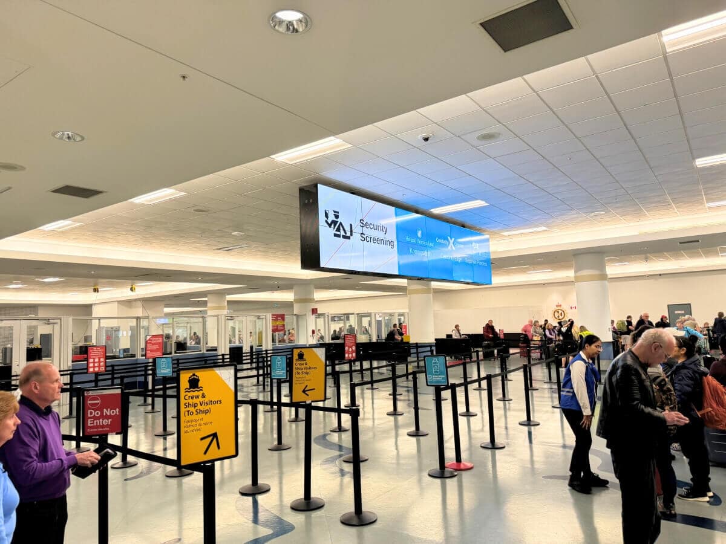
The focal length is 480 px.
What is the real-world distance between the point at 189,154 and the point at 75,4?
2413mm

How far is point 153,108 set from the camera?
4039mm

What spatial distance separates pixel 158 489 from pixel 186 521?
114cm

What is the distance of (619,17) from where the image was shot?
10.0 feet

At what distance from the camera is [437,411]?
19.1 feet

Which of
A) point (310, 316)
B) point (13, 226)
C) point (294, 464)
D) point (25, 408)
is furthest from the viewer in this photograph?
point (310, 316)

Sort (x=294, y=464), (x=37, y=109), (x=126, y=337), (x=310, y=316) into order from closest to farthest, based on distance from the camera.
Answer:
(x=37, y=109)
(x=294, y=464)
(x=126, y=337)
(x=310, y=316)

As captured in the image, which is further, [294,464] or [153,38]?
[294,464]

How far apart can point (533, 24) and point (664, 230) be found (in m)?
12.5

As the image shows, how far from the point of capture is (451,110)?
237 inches

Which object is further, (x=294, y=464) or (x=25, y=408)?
(x=294, y=464)

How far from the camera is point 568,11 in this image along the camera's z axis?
300cm

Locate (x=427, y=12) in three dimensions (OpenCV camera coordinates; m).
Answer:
(0.39, -1.59, 2.95)

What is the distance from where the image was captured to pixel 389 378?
7109 mm

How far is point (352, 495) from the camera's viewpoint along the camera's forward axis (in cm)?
508

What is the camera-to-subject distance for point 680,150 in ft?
25.4

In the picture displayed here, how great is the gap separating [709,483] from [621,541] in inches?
82.8

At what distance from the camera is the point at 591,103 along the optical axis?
599cm

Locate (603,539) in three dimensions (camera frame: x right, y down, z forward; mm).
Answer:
(1918, 2135, 3842)

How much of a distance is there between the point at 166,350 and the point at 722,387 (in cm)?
1649

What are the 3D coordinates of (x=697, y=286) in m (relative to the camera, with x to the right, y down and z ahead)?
(16.31, 0.69, 23.45)

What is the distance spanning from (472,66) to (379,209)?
19.3ft
